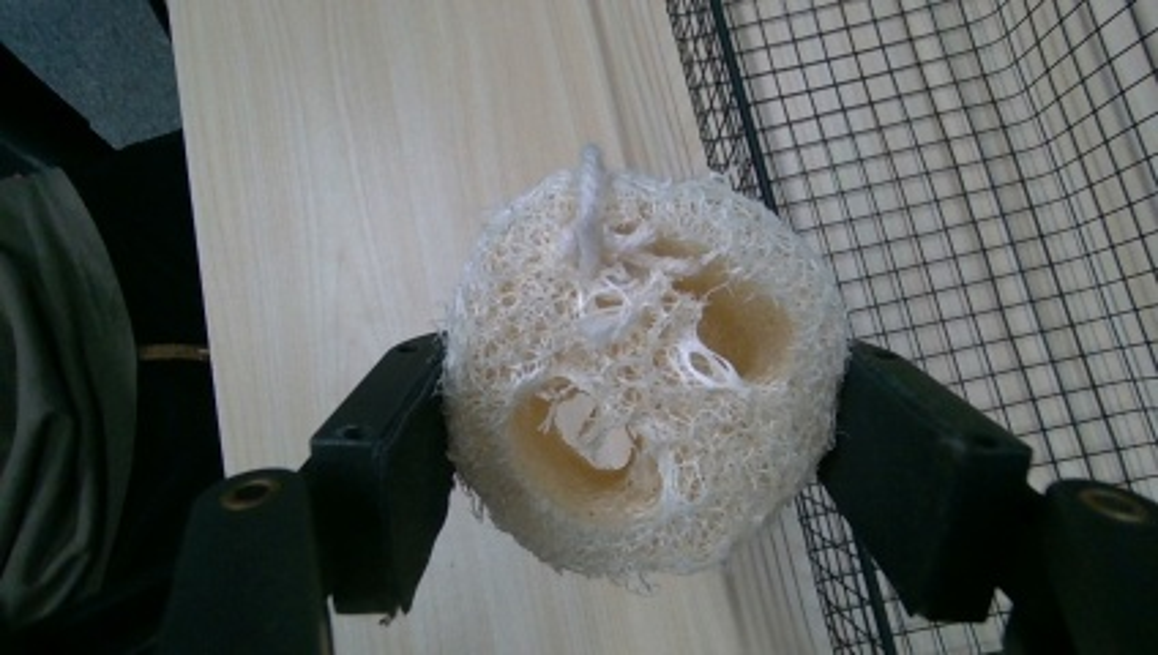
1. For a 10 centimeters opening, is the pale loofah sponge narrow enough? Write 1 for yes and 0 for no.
1
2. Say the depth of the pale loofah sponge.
The camera sees the pale loofah sponge at a depth of 7.5 centimeters.
